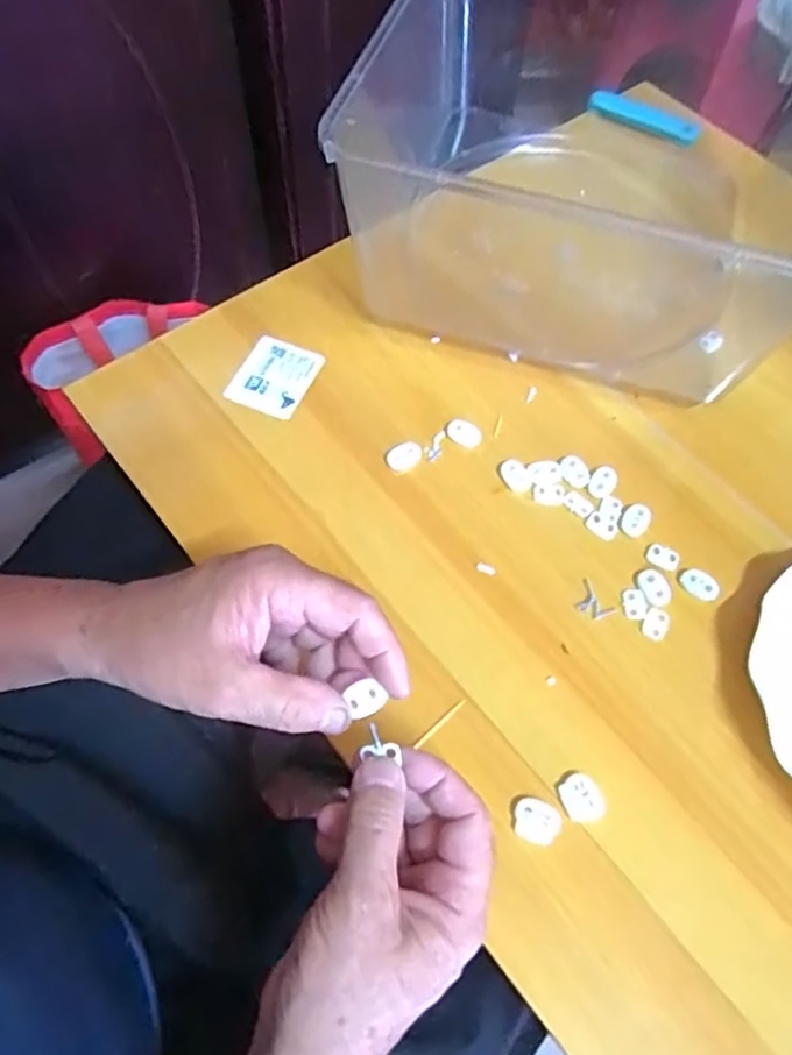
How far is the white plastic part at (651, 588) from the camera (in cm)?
43.1
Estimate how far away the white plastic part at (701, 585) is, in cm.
43.3
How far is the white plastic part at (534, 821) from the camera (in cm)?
36.6
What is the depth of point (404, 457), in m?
0.467
